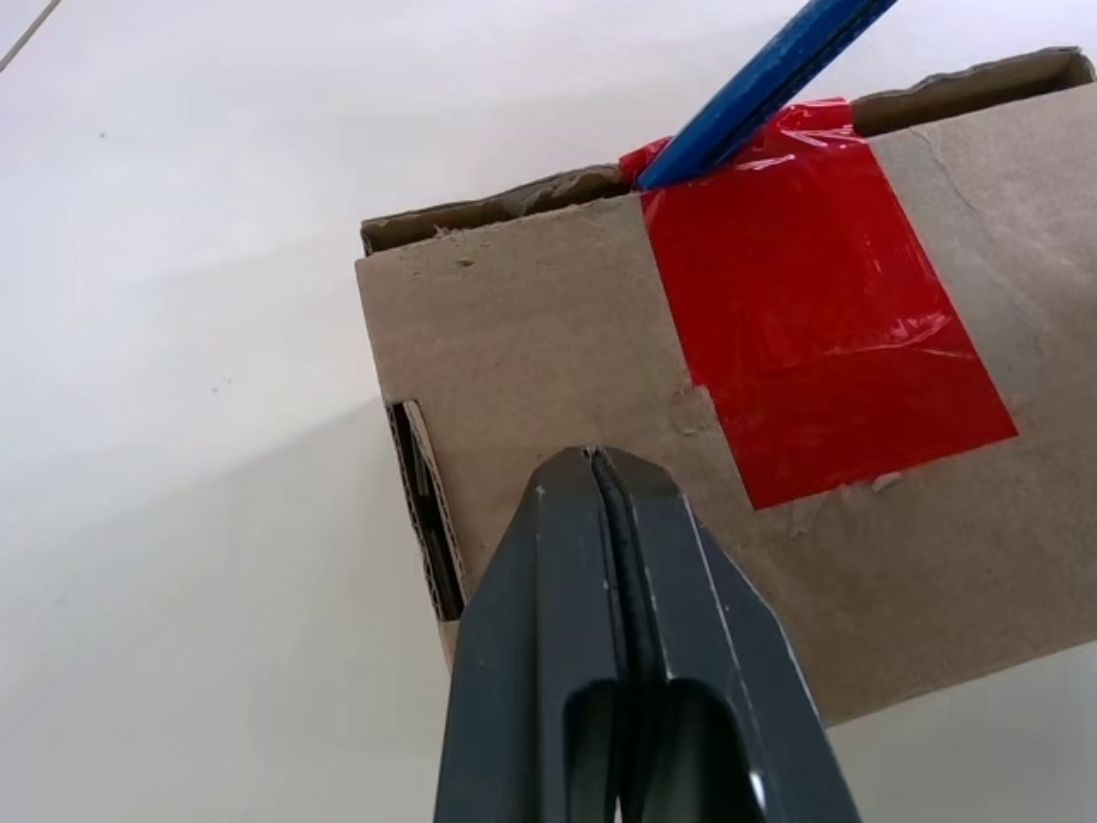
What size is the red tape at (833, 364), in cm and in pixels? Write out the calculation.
True size ≈ 5.6 cm
Endpoints: (734, 167), (887, 472)
Apparent size = √((887 − 734)² + (472 − 167)²) = 341 px
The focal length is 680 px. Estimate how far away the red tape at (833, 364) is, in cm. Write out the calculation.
Distance from the camera = focal length × true size ÷ apparent size = 680 × 5.6 ÷ 341 = 11.2 cm
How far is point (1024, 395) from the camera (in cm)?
10.7
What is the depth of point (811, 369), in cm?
10.7
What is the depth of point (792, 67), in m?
0.111
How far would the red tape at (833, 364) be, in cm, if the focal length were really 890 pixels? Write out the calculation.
Distance from the camera = focal length × true size ÷ apparent size = 890 × 5.6 ÷ 341 = 14.6 cm
